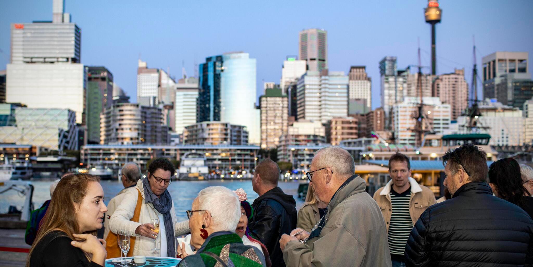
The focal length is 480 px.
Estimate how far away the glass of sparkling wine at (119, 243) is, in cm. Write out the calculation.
Endpoints: (124, 229), (121, 263)
Actual size: about 26.2 cm
Size in the image = sqrt((124 - 121)^2 + (263 - 229)^2) = 34 px
Depth = focal length * actual size / size in the image = 480 * 26.2 / 34 = 369.9 cm
